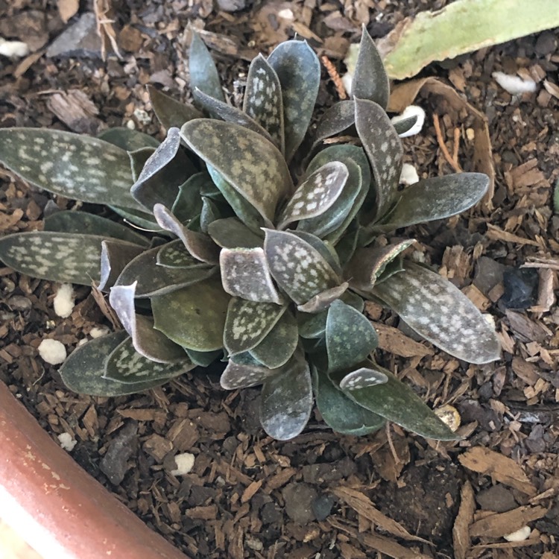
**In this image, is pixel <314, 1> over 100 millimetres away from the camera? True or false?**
true

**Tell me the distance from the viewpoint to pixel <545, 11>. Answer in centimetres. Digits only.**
20.7

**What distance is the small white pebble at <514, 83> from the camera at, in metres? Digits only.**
0.218

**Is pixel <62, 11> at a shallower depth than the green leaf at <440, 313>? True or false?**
false

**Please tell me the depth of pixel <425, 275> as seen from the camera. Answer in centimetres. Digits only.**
18.7

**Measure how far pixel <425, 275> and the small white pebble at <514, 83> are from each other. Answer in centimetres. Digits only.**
6.0

